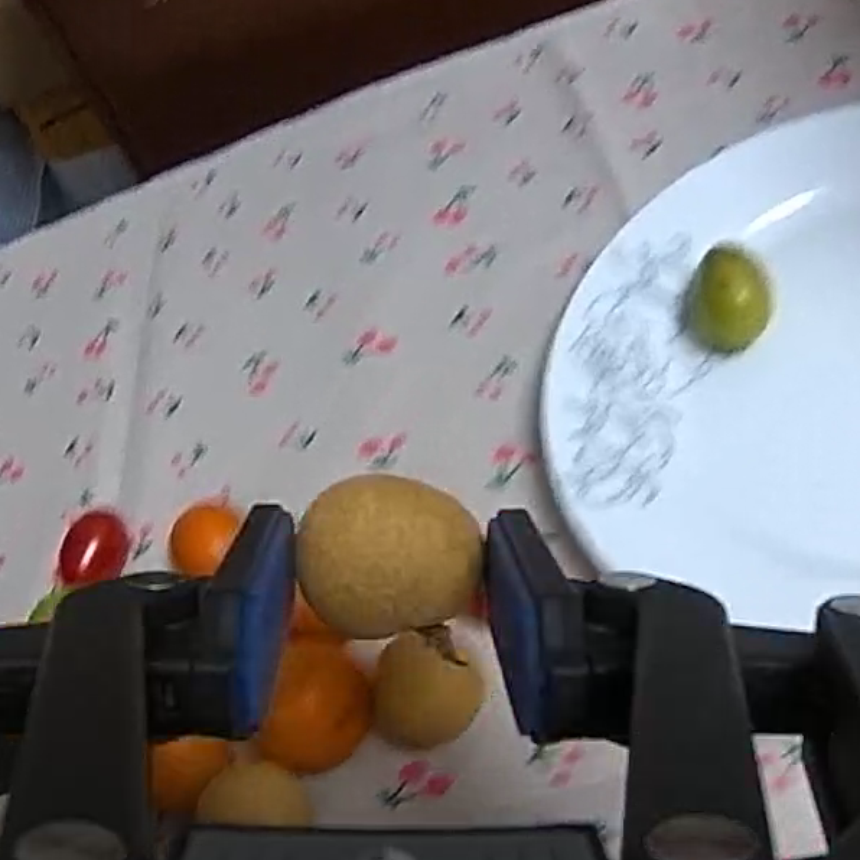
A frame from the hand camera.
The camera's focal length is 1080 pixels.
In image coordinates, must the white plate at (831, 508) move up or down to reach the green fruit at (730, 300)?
up
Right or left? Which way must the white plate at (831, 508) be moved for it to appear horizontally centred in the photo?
left
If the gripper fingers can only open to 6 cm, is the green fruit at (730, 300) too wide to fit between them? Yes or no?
no
